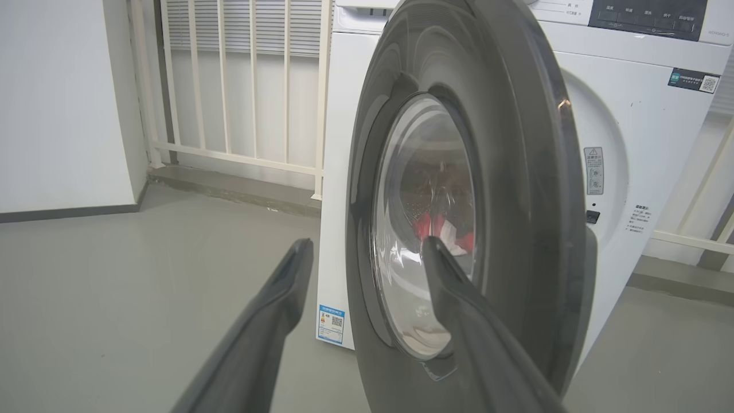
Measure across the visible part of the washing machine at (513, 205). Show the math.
Real size ~ 60.4 cm
Opposite edges: (322, 205), (663, 205)
Size in pixels = 663 - 322 = 341 px
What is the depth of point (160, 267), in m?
1.019
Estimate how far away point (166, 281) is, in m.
0.946
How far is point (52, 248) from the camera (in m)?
1.050
